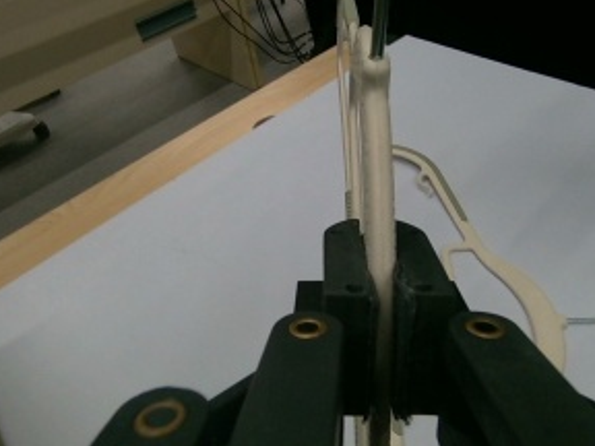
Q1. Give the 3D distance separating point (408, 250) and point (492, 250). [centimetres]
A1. Just about 29.1 cm.

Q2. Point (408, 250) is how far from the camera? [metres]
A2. The camera is 0.093 m from point (408, 250).

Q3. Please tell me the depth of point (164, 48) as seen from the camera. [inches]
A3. It's roughly 86.3 in from the lens.

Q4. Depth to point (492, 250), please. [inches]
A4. Looks like 13.8 in.

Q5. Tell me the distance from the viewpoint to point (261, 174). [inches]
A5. Approximately 18.2 in.

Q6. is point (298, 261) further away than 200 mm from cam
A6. Yes.

